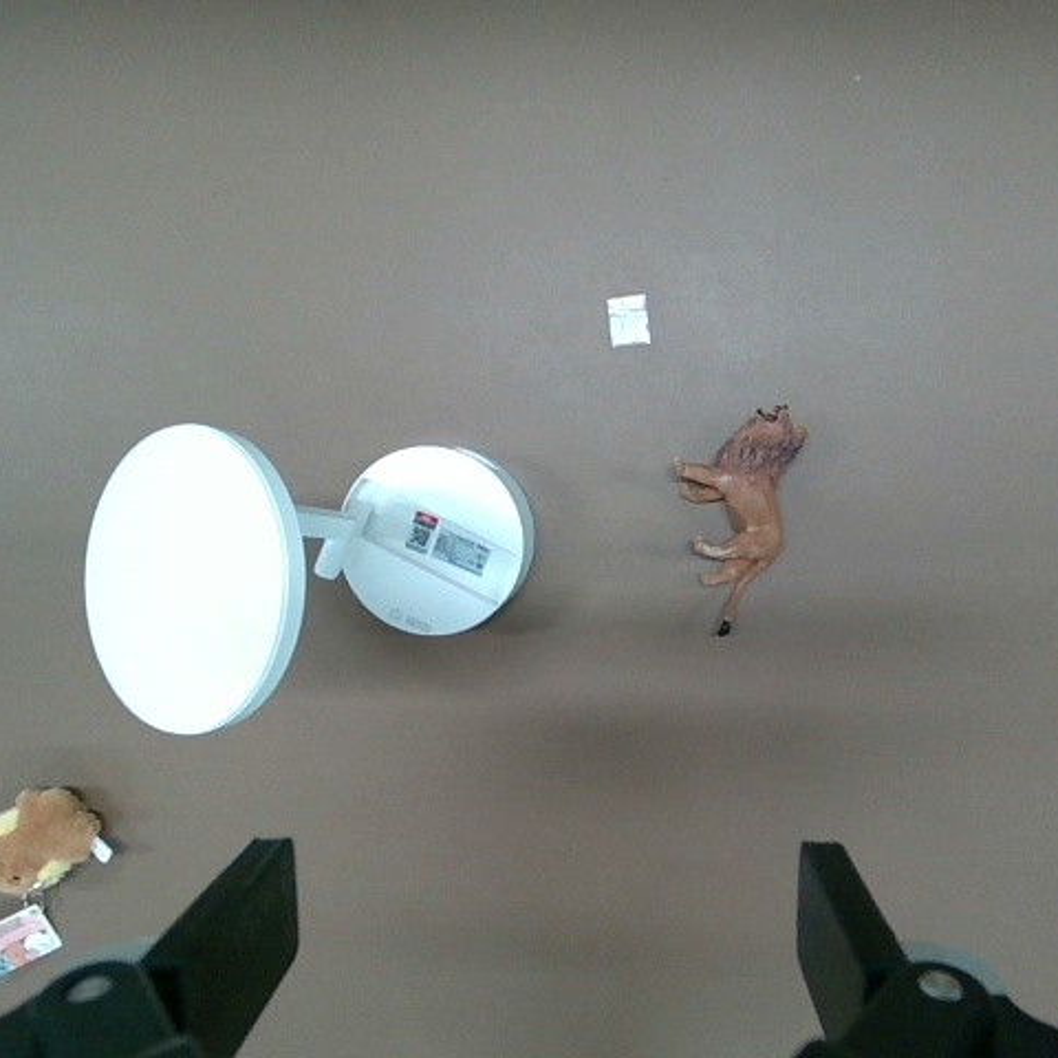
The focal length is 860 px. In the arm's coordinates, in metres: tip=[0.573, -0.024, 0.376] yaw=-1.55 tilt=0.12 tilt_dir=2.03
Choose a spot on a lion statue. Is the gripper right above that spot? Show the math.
Lion statue: pixel (743, 514)
Spot straight below the gripper: (652, 552)
Offset right in the picture ≈ 0.057 m
Offset up in the picture ≈ 0.026 m
Picture right, in the arm's axes = (cos(yaw), sin(yaw)) = (cos(-1.55), sin(-1.55)) = (0.021, -1.000)
Picture up, in the arm's axes = (-sin(yaw), cos(yaw)) = (1.000, 0.021)
Move = offset right · picture right + offset up · picture up = 0.057 · (0.021, -1.000) + 0.026 · (1.000, 0.021) = (0.027, -0.056) m
Target = tip + move = (0.573, -0.024) + (0.027, -0.056) = (0.600, -0.080) m
Length of the move = √(0.027² + (-0.056)²) = 0.062 m
Lined up (within 0.02 m)? 0.062 ≥ 0.02, so no
